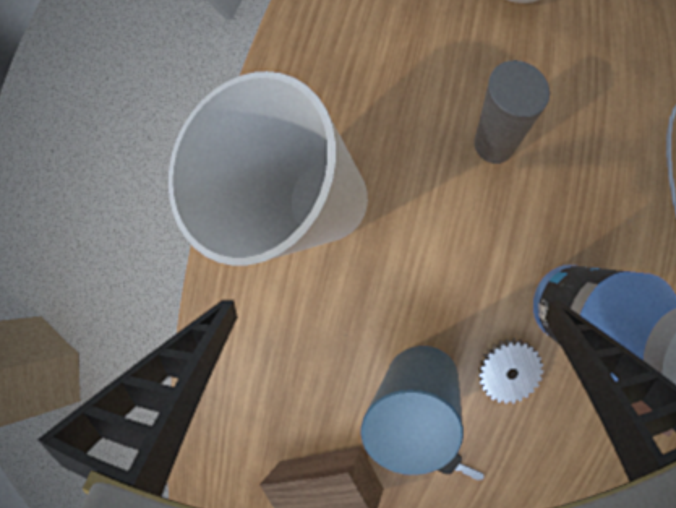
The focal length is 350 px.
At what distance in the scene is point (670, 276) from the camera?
170mm

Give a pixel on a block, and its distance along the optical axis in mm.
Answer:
(325,489), 208 mm

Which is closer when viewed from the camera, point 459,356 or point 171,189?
point 171,189

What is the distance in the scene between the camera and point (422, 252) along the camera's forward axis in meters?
0.23

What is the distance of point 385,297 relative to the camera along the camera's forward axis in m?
0.23

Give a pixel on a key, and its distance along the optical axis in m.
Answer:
(462,468), 0.215 m

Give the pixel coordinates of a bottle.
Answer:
(639, 320)

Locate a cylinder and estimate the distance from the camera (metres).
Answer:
(509, 109), 0.128 metres

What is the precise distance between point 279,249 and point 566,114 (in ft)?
0.70

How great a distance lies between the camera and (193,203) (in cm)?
15.9

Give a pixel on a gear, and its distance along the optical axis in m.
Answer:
(514, 378), 0.196 m

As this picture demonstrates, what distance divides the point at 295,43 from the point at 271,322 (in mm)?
226

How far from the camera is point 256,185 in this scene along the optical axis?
20.9 centimetres

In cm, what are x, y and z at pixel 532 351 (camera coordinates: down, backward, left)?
(6.5, -19.5, -12.3)

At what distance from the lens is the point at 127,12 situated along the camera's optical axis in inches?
58.99

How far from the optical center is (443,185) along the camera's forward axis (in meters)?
0.22

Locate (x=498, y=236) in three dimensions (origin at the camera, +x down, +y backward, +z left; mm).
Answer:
(-11, -211, -104)

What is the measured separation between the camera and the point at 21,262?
1815 millimetres

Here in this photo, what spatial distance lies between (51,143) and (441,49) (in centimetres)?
253.4

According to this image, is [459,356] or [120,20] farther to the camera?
[120,20]

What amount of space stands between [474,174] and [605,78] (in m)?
0.14

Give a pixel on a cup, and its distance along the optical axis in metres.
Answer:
(263,172), 0.211 metres
